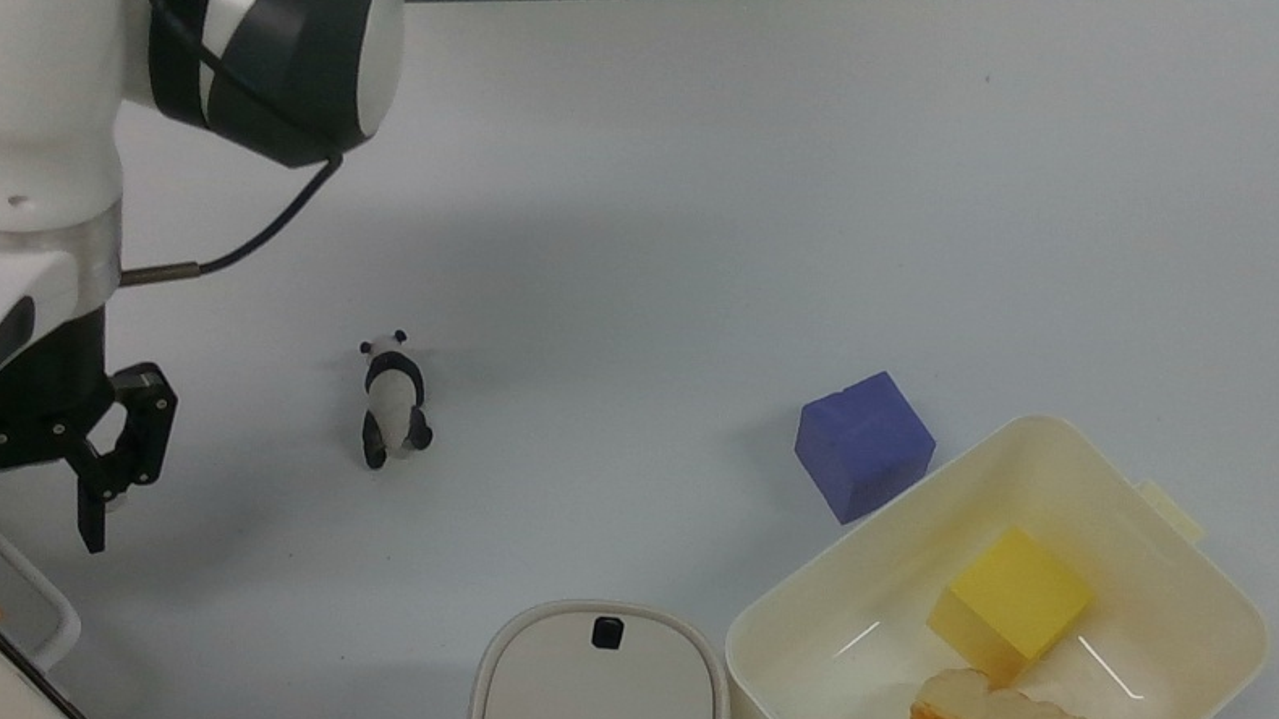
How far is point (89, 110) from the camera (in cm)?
54.5
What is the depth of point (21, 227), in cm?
56.1
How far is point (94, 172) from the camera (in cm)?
57.2
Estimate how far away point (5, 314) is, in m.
0.559
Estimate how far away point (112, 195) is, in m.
0.588
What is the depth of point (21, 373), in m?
0.619
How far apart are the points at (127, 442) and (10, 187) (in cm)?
20.7
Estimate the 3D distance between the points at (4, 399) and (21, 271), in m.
0.082
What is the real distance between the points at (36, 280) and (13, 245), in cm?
1.6
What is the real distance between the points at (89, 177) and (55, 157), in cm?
2.1
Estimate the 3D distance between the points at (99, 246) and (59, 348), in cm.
5.4
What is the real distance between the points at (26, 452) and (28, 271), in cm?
14.2
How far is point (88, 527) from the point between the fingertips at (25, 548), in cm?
3.3
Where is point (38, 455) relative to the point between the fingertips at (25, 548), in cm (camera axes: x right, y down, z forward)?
3.0, -4.5, -5.3
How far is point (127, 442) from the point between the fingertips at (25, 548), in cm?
7.6
